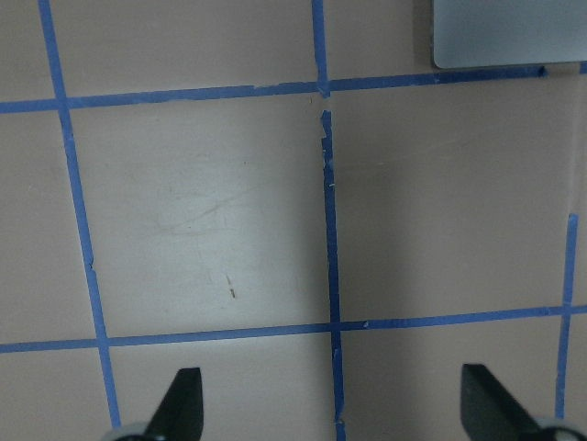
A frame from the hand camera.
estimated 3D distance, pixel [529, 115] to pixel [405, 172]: 12.6 cm
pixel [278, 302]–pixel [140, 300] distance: 14.0 cm
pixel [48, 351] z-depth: 44.2 cm
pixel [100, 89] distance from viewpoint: 38.7 cm
